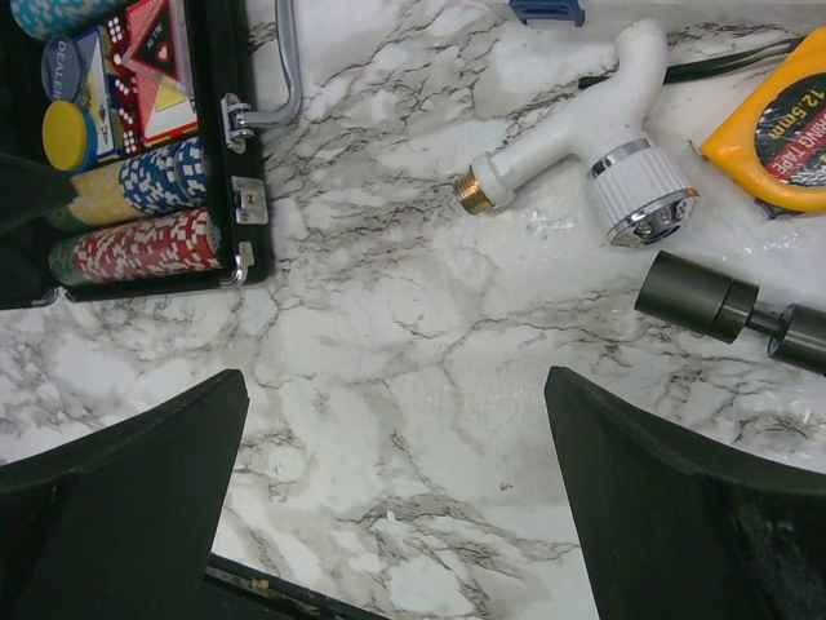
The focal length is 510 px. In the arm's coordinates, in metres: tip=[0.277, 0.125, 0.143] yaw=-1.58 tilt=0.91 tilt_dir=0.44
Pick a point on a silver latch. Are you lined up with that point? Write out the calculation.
Silver latch: at (251, 199)
Going straight down, the gripper lands at: (528, 330)
Error right in the picture ≈ -0.163 m
Error up in the picture ≈ 0.076 m
Picture right, in the arm's axes = (cos(yaw), sin(yaw)) = (cos(-1.58), sin(-1.58)) = (-0.009, -1.000)
Picture up, in the arm's axes = (-sin(yaw), cos(yaw)) = (1.000, -0.009)
Move = error right · picture right + error up · picture up = -0.163 · (-0.009, -1.000) + 0.076 · (1.000, -0.009) = (0.077, 0.162) m
Target = tip + move = (0.277, 0.125) + (0.077, 0.162) = (0.354, 0.287) m
Length of the move = √(0.077² + 0.162²) = 0.179 m
Lined up (within 0.02 m)? 0.179 ≥ 0.02, so no
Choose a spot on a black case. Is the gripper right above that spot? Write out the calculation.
Black case: at (216, 25)
Going straight down, the gripper lands at: (528, 330)
Error right in the picture ≈ -0.178 m
Error up in the picture ≈ 0.178 m
Picture right, in the arm's axes = (cos(yaw), sin(yaw)) = (cos(-1.58), sin(-1.58)) = (-0.009, -1.000)
Picture up, in the arm's axes = (-sin(yaw), cos(yaw)) = (1.000, -0.009)
Move = error right · picture right + error up · picture up = -0.178 · (-0.009, -1.000) + 0.178 · (1.000, -0.009) = (0.180, 0.176) m
Target = tip + move = (0.277, 0.125) + (0.180, 0.176) = (0.457, 0.301) m
Length of the move = √(0.180² + 0.176²) = 0.252 m
Lined up (within 0.02 m)? 0.252 ≥ 0.02, so no
